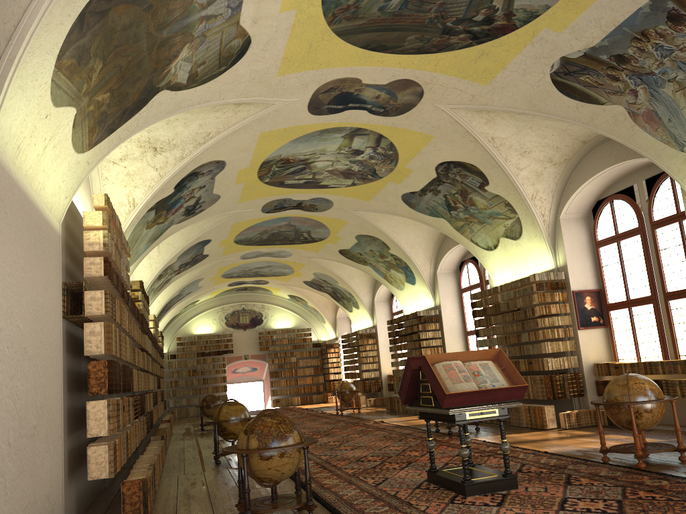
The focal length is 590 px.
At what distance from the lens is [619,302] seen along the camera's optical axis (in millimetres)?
14644

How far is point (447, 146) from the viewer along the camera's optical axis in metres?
14.6

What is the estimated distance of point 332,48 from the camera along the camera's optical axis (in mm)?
10362

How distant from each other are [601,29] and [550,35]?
0.80m

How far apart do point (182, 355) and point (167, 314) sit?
295 cm

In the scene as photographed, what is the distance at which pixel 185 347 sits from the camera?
36338 millimetres

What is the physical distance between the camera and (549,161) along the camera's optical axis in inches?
574

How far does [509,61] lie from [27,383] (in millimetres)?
9451

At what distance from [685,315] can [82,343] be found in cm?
1214

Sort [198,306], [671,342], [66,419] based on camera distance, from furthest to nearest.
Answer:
[198,306] → [671,342] → [66,419]

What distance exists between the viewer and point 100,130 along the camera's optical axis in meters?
8.09

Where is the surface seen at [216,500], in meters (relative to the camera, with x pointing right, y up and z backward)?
(-2.03, -3.71, -9.48)

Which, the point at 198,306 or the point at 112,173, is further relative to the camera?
the point at 198,306

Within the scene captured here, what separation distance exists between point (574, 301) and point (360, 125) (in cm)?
697

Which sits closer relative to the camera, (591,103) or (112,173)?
(591,103)

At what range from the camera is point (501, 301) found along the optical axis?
1686cm

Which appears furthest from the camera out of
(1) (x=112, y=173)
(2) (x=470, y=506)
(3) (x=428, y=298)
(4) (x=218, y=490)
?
(3) (x=428, y=298)

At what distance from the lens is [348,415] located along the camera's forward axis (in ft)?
82.7

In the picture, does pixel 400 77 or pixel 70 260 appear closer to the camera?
pixel 70 260

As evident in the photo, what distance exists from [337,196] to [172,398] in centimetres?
2251

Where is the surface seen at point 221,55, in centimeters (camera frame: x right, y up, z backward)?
(-186, 326, -908)

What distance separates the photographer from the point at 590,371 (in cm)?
1481

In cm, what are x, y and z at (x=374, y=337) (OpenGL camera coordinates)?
(158, -349, -3009)
